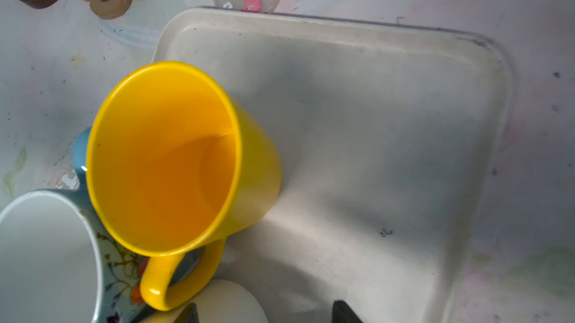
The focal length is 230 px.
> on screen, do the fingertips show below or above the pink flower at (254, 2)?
Below.
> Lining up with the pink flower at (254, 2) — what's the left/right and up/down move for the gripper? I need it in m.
0.004m to the left, 0.129m up.
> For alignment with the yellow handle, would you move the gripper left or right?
Left.
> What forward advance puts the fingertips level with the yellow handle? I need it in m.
0.024m.
